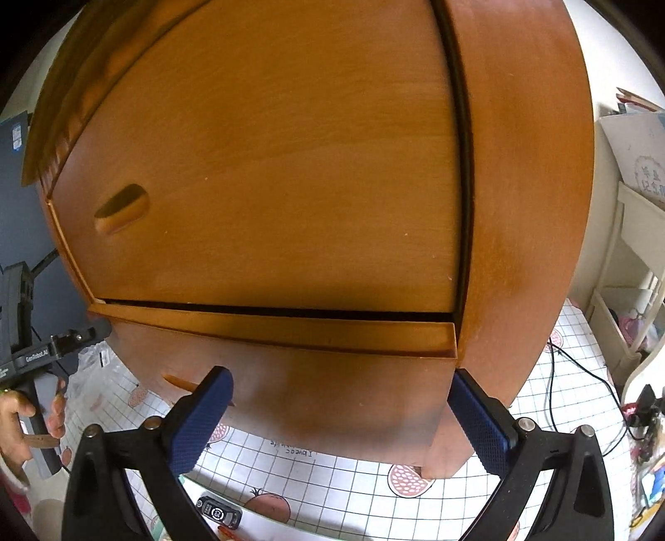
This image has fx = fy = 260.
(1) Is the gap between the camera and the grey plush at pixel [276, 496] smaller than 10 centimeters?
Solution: No grey plush in view, so I can't say.
(2) How far is point [533, 386] from where the picture was taken in centimeters? Answer in a sentence.
Solution: Looking through the camera, point [533, 386] is about 31 centimeters away.
(3) Under 12 centimeters from the camera, point [408, 494]?
Solution: no
(4) At which pixel can you see the white grid cloth, and how far away, in centimeters?
Solution: [332, 487], 27 centimeters
